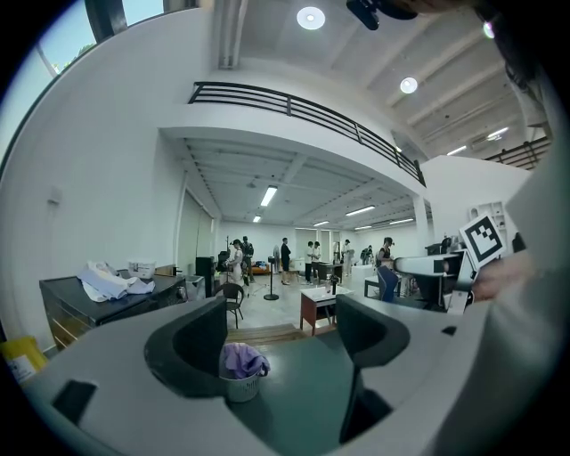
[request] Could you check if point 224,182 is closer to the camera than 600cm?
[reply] yes
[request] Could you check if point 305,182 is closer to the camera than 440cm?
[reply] yes
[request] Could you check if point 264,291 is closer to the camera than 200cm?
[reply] no
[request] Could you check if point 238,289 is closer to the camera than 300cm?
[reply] yes
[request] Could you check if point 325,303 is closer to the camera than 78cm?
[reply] no
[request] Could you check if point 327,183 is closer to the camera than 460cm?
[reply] yes
